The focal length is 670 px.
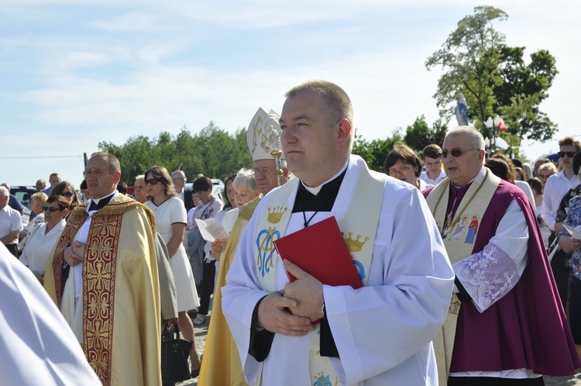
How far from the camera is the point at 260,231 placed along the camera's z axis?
3.43 metres

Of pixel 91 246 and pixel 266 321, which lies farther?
pixel 91 246

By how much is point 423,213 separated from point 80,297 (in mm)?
3877

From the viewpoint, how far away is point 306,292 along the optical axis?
2867mm

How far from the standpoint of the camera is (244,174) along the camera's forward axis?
6328 mm

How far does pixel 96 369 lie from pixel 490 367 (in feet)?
10.8

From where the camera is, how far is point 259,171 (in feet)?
18.0

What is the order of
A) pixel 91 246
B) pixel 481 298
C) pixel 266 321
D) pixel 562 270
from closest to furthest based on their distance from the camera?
pixel 266 321
pixel 481 298
pixel 91 246
pixel 562 270

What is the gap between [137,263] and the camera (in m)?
5.85

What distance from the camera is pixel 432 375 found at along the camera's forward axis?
3.01 meters

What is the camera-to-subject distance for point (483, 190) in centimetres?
461

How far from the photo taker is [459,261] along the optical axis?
4367mm

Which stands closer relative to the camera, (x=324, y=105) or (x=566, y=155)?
(x=324, y=105)

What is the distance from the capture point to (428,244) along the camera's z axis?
9.55 feet

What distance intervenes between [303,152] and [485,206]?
1.92 meters

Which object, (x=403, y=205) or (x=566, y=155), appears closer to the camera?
(x=403, y=205)

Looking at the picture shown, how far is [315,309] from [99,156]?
12.4ft

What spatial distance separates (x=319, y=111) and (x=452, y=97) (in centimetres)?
4199

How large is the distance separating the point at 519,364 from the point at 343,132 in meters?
2.08

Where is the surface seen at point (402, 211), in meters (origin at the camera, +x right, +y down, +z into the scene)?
(0.51, 0.08, 3.03)

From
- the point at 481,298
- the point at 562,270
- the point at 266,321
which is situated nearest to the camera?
the point at 266,321

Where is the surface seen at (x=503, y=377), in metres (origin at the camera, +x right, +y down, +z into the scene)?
(1.36, 1.18, 4.29)

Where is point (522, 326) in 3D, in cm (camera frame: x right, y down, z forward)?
(149, 86, 432)
